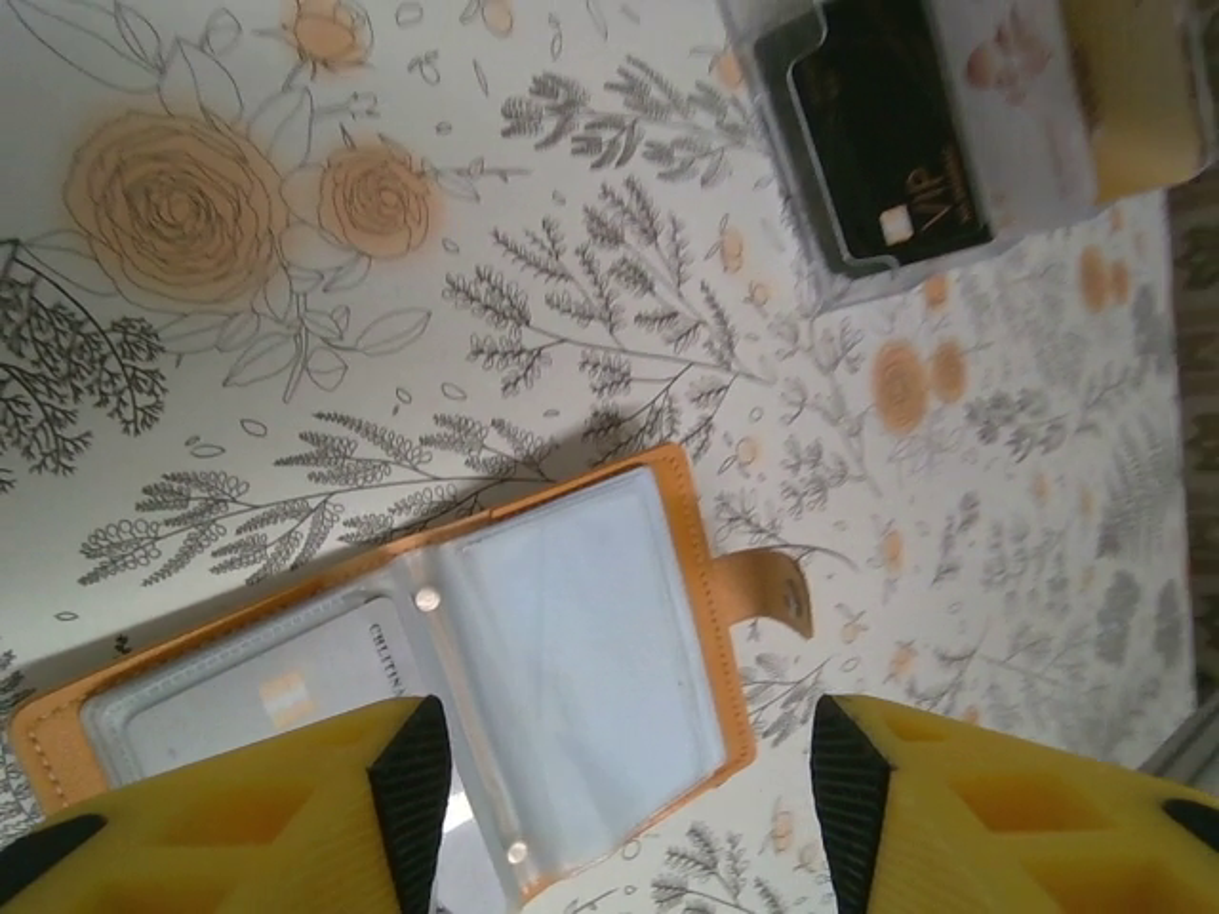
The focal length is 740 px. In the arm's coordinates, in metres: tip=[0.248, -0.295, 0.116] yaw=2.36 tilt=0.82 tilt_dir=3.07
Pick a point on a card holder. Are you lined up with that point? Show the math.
Card holder: pixel (564, 614)
Spot straight below the gripper: (374, 633)
Error right in the image ≈ 0.048 m
Error up in the image ≈ 0.000 m
Image right, in the arm's axes = (cos(yaw), sin(yaw)) = (cos(2.36), sin(2.36)) = (-0.710, 0.704)
Image up, in the arm's axes = (-sin(yaw), cos(yaw)) = (-0.704, -0.710)
Move = error right × image right + error up × image up = 0.048 × (-0.710, 0.704) + 0.000 × (-0.704, -0.710) = (-0.034, 0.034) m
Target = tip + move = (0.248, -0.295) + (-0.034, 0.034) = (0.214, -0.261) m
Length of the move = √((-0.034)² + 0.034²) = 0.048 m
Lined up (within 0.02 m)? 0.048 ≥ 0.02, so no
